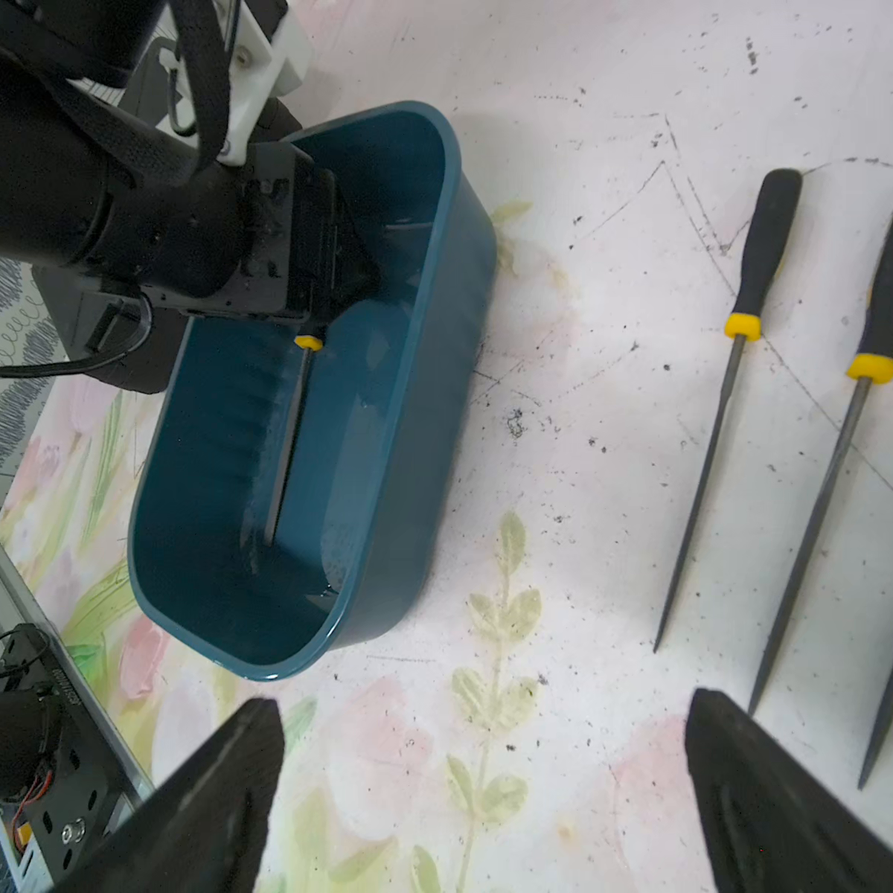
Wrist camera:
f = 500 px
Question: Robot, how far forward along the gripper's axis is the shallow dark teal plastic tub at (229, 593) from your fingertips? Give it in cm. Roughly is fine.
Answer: Around 15 centimetres

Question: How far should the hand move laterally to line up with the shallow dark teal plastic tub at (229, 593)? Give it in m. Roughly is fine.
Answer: 0.14 metres left

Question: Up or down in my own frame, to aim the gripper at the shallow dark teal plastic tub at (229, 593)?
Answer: Down

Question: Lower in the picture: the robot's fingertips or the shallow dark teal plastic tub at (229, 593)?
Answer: The robot's fingertips

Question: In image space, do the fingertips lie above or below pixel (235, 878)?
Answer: Above

